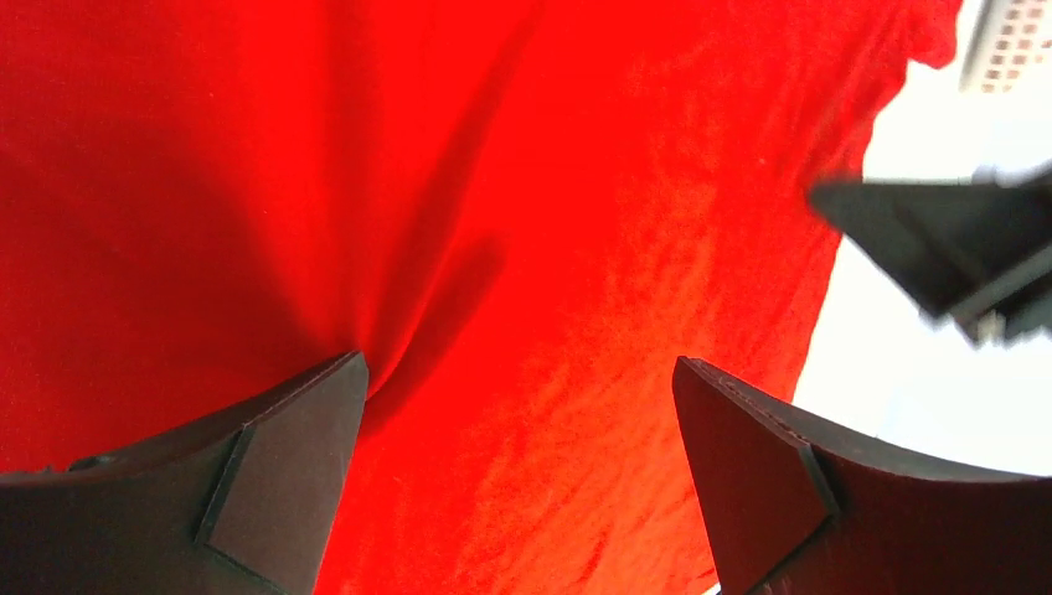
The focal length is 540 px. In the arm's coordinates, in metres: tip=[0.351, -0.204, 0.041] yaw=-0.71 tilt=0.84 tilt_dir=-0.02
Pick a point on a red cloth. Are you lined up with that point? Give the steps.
Red cloth: at (469, 189)
Going straight down, the gripper lands at: (456, 331)
Error right in the image ≈ 0.006 m
Error up in the image ≈ 0.045 m
Image right, in the arm's axes = (cos(yaw), sin(yaw)) = (cos(-0.71), sin(-0.71)) = (0.758, -0.652)
Image up, in the arm's axes = (-sin(yaw), cos(yaw)) = (0.652, 0.758)
Move = error right × image right + error up × image up = 0.006 × (0.758, -0.652) + 0.045 × (0.652, 0.758) = (0.034, 0.030) m
New position = tip + move = (0.351, -0.204) + (0.034, 0.030) = (0.385, -0.174) m
Distance to move = √(0.034² + 0.030²) = 0.045 m
Lined up (within 0.02 m)? 0.045 ≥ 0.02, so no
